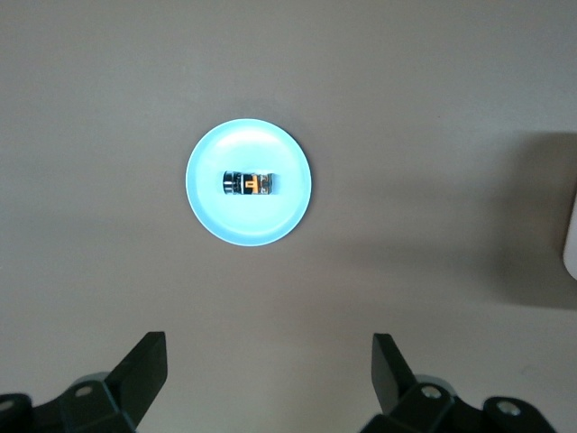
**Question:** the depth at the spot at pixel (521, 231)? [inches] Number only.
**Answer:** 20.0

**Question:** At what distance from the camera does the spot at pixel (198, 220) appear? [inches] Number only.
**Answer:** 21.4

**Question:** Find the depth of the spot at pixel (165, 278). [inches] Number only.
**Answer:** 22.3

